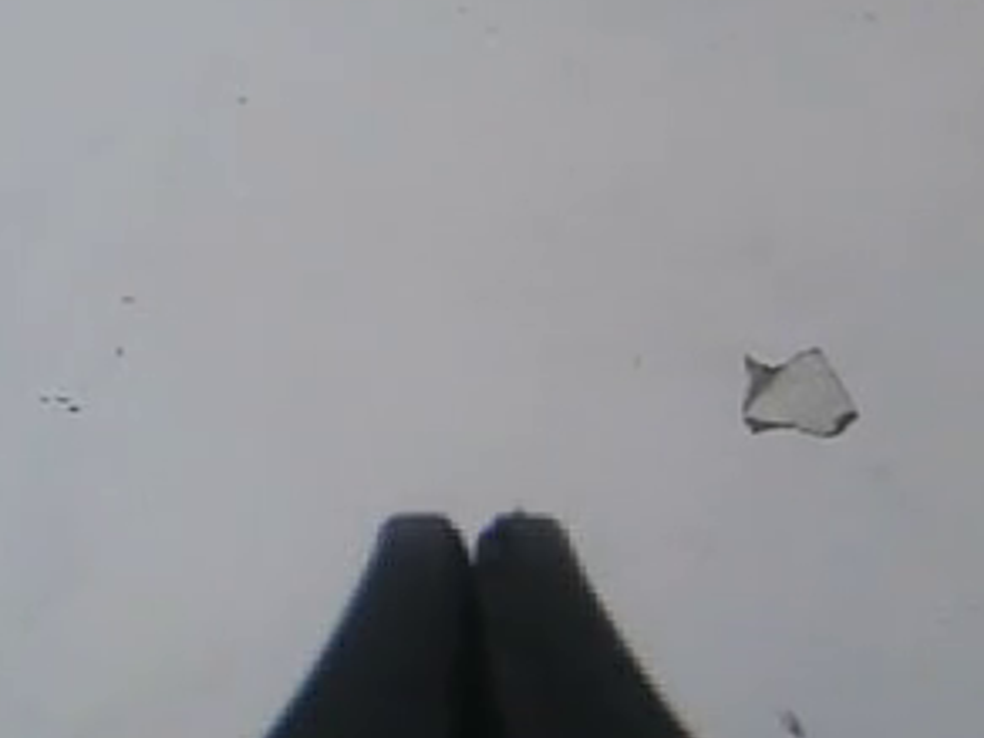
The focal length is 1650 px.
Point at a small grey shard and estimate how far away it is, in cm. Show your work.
Position in the image: (800, 395)
Edge pixels: (746, 392), (847, 392)
Apparent size = 847 − 746 = 101 px
Physical size ≈ 1.9 cm
Depth = focal length × physical size / apparent size = 1650 × 1.9 / 101 = 31.0 cm
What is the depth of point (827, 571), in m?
0.278
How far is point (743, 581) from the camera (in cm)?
27.7
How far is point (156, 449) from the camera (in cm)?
30.6
